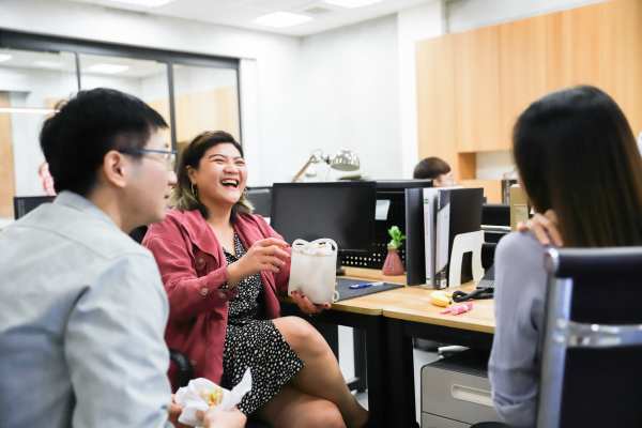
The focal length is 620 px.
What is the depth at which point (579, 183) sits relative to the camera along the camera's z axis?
38.9 inches

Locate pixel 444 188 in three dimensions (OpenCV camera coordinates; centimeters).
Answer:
(44, -9, 221)

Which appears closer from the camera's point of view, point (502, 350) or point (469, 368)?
point (502, 350)

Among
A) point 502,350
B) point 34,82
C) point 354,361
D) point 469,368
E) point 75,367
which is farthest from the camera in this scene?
point 34,82

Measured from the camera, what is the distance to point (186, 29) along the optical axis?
6.39 m

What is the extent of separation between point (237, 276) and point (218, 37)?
5341mm

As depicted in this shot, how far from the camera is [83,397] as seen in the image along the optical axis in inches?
34.3

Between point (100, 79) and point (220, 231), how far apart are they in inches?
175

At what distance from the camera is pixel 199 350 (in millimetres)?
1855

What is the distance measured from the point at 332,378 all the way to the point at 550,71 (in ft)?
13.4

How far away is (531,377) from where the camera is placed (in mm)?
1041

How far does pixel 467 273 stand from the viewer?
2.34m

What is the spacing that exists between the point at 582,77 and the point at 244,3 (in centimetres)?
313

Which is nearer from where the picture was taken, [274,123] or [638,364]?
[638,364]

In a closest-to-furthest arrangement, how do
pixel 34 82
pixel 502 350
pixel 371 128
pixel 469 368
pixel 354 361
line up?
pixel 502 350 → pixel 469 368 → pixel 354 361 → pixel 34 82 → pixel 371 128

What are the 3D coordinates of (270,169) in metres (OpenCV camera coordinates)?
(-0.60, -0.52, 7.29)

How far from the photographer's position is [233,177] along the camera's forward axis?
215 centimetres

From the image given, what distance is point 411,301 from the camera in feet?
6.77

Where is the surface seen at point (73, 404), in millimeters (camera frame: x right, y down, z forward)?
(-369, 285, 922)

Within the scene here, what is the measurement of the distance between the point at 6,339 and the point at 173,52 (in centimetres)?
598

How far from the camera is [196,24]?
6469 mm

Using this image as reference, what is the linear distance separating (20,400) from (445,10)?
5992mm
